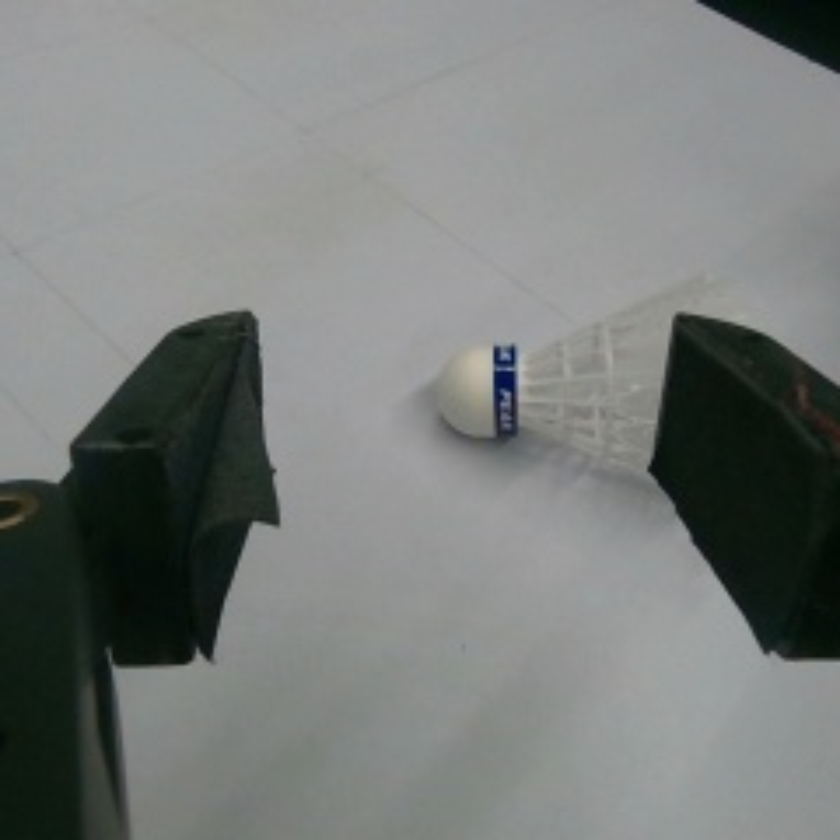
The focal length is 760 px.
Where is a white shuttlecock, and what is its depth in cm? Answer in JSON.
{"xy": [575, 393], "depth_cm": 19.7}
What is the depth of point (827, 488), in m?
0.076
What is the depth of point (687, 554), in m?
0.208
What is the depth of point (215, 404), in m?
0.088
